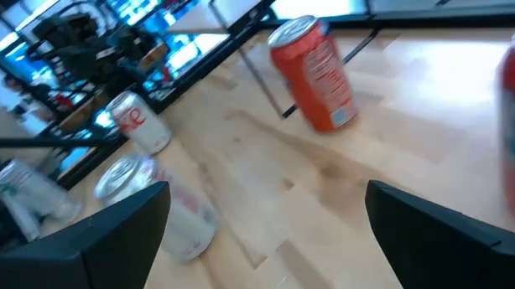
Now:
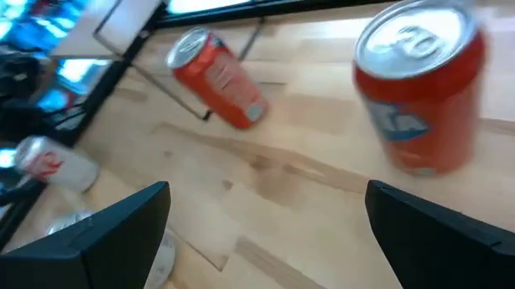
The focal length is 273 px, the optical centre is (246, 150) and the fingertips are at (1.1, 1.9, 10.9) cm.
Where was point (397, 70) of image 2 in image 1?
out of view
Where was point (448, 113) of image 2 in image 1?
out of view
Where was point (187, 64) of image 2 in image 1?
[287, 45]
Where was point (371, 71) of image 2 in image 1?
out of view
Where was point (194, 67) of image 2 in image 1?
[293, 50]
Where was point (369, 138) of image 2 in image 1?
[481, 176]
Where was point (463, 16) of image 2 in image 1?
out of view
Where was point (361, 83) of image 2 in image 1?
[511, 74]
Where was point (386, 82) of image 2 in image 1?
out of view
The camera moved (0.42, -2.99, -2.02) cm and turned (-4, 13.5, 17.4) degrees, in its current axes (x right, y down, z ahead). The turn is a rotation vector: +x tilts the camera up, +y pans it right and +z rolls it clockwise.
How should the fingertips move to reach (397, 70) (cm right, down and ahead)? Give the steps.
Same point in image 1: out of view, so can't triangulate
Estimated depth ≈ 13.2 cm
Right of the camera ≈ 7.4 cm
Down from the camera ≈ -4.0 cm
From the fingertips = (right, down, depth) − fingertips = (7.4, -4.0, 13.2) − (1.1, 1.9, 10.9) = (6.3, -5.9, 2.3) cm
Between the fingers? no
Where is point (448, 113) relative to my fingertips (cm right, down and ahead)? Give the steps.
Same point in image 1: out of view, so can't triangulate
Estimated depth ≈ 14.2 cm
Right of the camera ≈ 10.7 cm
Down from the camera ≈ -2.0 cm
From the fingertips = (right, down, depth) − fingertips = (10.7, -2.0, 14.2) − (1.1, 1.9, 10.9) = (9.6, -3.9, 3.3) cm
Between the fingers? no
